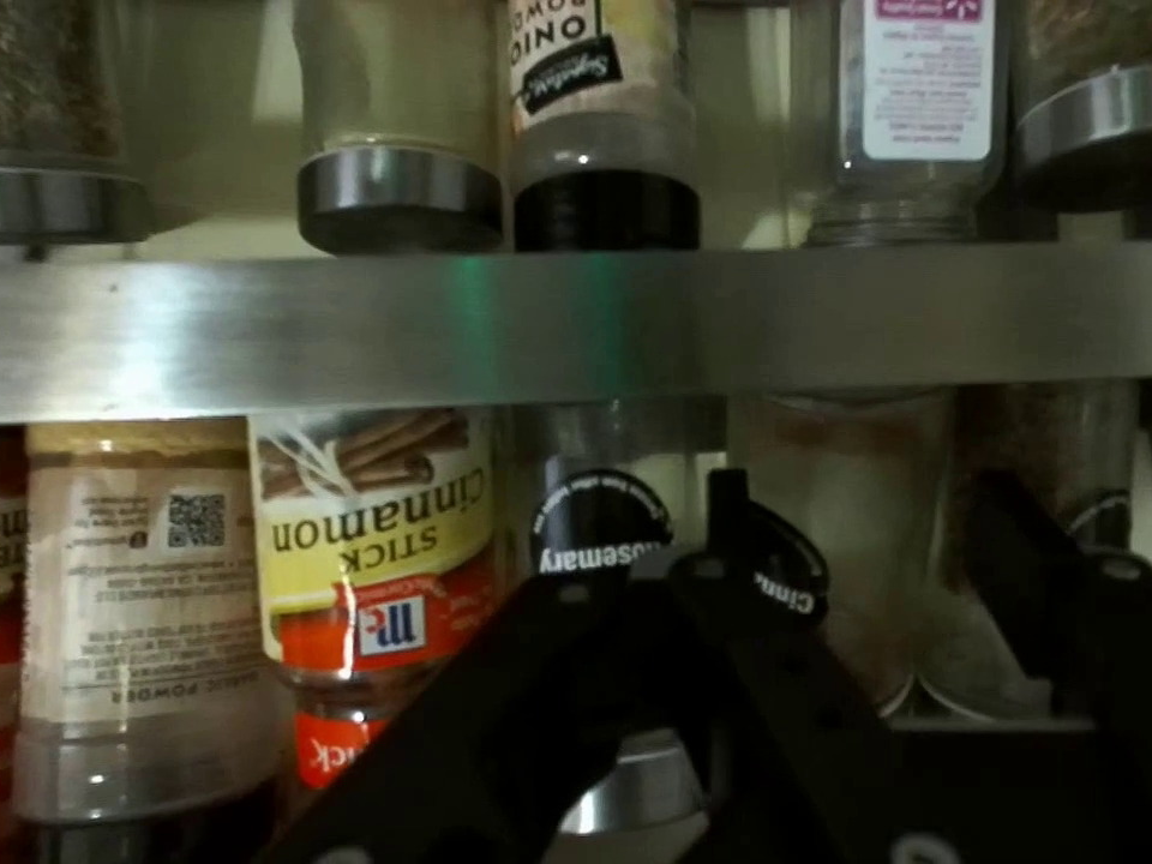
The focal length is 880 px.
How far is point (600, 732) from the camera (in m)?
0.120
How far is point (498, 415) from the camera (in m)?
0.178
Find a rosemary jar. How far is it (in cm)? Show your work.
Pixel: (396, 55)
Opposite edges: (303, 127), (495, 123)
Size in pixels = √((495 - 303)² + (127 - 123)²) = 192 px
Physical size ≈ 4.0 cm
Distance from the camera = focal length × physical size / size in pixels = 880 × 4.0 / 192 = 18.3 cm
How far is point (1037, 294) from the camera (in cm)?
15.4
